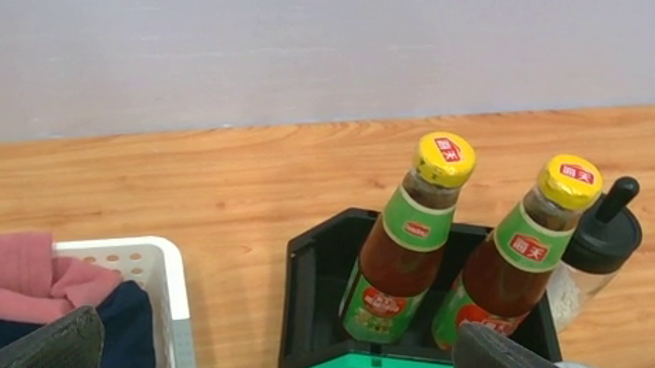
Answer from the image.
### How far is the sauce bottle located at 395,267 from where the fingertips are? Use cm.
24.4 centimeters

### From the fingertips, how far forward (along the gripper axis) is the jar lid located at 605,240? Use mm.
200 millimeters

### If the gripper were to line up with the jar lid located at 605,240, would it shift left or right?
right

